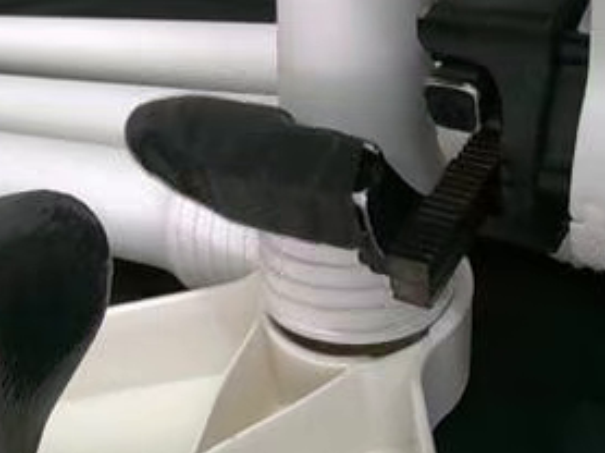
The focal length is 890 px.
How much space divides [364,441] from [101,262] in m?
0.139

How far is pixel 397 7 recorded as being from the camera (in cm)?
18.9

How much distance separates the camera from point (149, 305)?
0.249m

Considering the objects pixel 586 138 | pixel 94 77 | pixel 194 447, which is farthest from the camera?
pixel 94 77

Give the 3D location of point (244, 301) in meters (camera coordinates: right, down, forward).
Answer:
(-0.016, 0.021, 0.250)

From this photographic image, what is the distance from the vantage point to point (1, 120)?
0.358 m

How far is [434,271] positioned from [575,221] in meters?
0.031

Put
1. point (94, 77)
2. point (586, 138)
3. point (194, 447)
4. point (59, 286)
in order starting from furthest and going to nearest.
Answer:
point (94, 77) > point (194, 447) > point (586, 138) > point (59, 286)

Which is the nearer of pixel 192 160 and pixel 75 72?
pixel 192 160

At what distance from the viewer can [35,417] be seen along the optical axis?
0.083 metres

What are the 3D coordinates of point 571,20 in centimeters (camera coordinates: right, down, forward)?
(5.3, -4.1, 17.2)

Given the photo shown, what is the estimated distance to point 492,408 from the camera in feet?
0.788

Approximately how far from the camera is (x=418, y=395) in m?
0.216

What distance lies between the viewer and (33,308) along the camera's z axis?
8.1 centimetres

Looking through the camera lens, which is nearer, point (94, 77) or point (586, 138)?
point (586, 138)

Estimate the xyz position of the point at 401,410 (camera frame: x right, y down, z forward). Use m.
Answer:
(0.024, 0.045, 0.222)

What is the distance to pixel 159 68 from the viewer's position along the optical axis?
14.44 inches

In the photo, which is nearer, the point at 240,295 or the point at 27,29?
the point at 240,295

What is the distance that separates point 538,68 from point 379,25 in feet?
0.123

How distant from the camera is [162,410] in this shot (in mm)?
250

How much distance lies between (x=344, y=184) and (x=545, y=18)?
0.050 m

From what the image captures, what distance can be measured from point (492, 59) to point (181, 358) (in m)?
0.129

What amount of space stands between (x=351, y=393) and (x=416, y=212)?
0.187 feet
